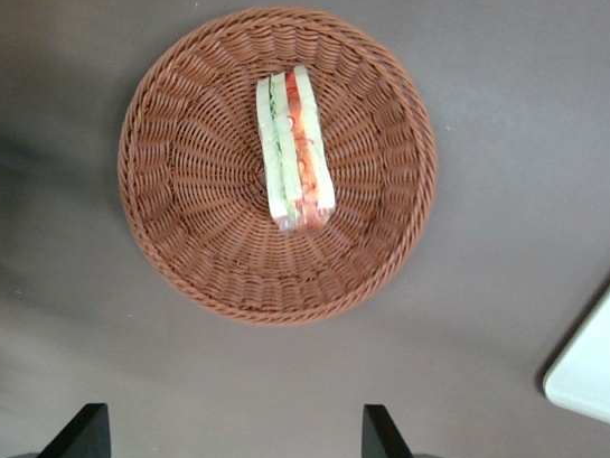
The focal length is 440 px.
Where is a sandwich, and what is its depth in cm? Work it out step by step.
Position in the image: (294, 148)
Opposite edges: (262, 153), (324, 144)
Apparent size = √((324 - 262)² + (153 - 144)²) = 63 px
Physical size ≈ 5.1 cm
Depth = focal length × physical size / apparent size = 440 × 5.1 / 63 = 35.6 cm
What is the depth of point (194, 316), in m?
0.521
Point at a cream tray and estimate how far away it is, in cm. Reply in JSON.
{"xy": [593, 366], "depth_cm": 52.1}
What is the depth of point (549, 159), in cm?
43.6
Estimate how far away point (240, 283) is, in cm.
47.2
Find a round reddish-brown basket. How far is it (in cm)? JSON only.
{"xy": [190, 221], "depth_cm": 46.3}
